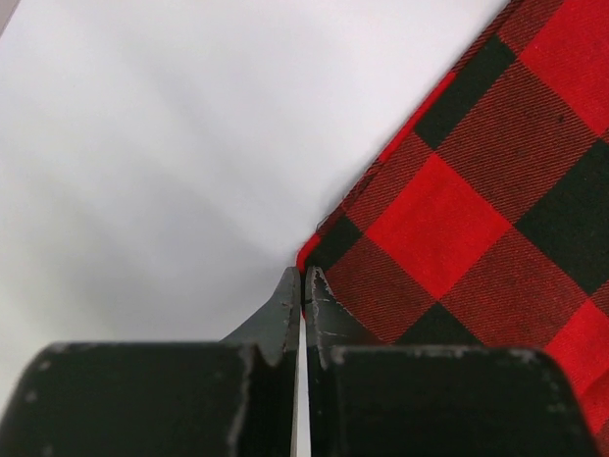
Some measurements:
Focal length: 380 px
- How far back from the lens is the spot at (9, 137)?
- 0.173 m
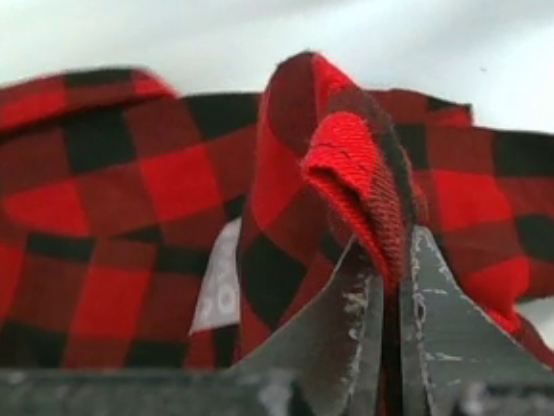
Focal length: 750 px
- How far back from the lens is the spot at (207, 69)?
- 0.482 m
